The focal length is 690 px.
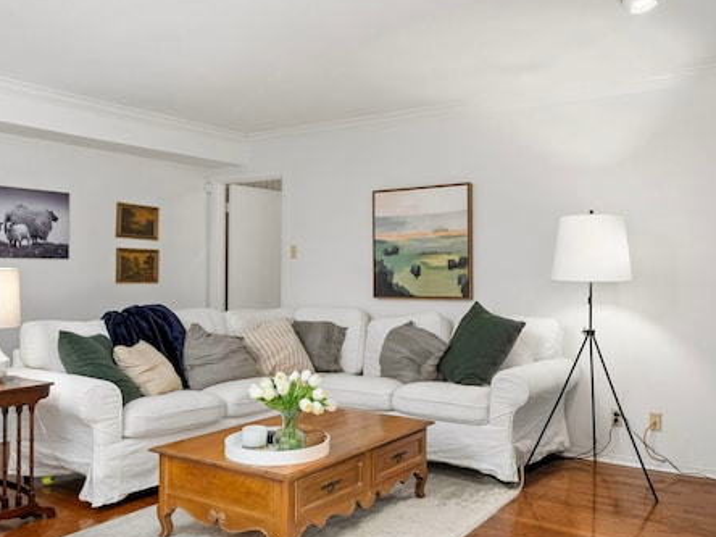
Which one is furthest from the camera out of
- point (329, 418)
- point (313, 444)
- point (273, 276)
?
point (273, 276)

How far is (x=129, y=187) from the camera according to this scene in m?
5.77

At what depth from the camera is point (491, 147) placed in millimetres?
4930

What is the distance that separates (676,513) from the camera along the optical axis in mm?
3446

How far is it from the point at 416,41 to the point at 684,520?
2.80m

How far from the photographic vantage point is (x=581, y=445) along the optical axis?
454cm

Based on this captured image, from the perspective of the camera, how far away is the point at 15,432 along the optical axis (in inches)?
162

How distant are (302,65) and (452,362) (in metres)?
2.07

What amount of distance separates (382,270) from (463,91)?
1.53m

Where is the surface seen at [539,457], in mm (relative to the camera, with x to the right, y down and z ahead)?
(1120, 1163, 4208)

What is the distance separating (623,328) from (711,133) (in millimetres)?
1307

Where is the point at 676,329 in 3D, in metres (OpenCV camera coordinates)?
(1.96, 0.38, 4.17)

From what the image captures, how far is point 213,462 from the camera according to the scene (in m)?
2.91

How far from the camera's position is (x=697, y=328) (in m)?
4.10

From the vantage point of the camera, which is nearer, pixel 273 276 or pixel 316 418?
pixel 316 418

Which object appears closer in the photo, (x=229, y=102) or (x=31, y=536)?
(x=31, y=536)

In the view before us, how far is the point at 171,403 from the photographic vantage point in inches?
151

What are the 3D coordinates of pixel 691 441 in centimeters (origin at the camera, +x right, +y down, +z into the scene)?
(203, 105, 412)

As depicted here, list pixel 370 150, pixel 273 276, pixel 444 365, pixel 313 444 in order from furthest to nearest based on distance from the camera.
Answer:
pixel 273 276, pixel 370 150, pixel 444 365, pixel 313 444

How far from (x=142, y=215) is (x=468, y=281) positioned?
9.21ft

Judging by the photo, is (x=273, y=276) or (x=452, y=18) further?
(x=273, y=276)

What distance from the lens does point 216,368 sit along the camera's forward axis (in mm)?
4454

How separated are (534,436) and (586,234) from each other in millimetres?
1274
